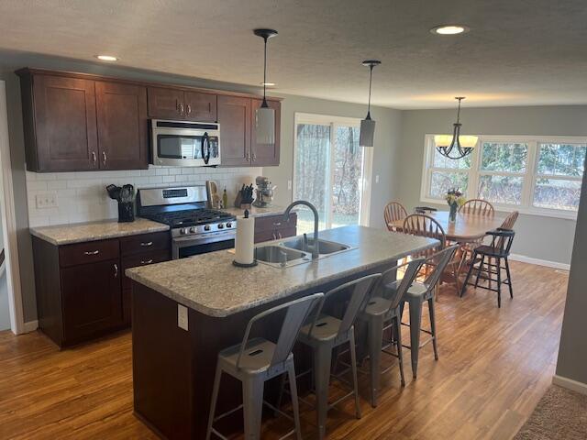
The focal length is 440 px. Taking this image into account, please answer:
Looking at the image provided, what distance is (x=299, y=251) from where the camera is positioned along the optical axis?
9.91ft

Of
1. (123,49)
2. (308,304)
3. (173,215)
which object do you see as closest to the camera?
(308,304)

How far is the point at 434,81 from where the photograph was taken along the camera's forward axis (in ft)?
13.0

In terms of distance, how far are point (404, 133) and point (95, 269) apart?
5844 mm

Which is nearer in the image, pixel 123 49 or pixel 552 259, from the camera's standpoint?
pixel 123 49

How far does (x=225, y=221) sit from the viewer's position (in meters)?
4.29

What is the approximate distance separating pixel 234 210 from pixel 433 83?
245 cm

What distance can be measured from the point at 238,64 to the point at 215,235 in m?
1.58

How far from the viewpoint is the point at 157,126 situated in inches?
158

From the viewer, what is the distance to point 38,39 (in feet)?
8.96

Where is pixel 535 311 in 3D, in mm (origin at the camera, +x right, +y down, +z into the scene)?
(2555, 965, 4652)

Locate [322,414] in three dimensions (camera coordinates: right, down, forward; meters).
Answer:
(0.16, 1.08, 2.44)

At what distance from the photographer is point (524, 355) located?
366 cm

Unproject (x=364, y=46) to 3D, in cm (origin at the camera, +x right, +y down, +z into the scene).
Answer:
(43, -104, 264)

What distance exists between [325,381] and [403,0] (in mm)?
1920

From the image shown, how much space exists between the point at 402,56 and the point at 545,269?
4.68 metres

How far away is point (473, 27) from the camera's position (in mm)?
2162

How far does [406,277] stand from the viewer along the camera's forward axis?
110 inches

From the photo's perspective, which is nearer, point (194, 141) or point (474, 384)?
point (474, 384)

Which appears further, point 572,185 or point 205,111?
point 572,185

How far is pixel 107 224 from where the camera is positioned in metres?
3.90

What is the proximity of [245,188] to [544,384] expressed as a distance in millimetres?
3434

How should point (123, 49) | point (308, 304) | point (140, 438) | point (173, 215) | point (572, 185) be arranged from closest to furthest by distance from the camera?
point (308, 304) → point (140, 438) → point (123, 49) → point (173, 215) → point (572, 185)
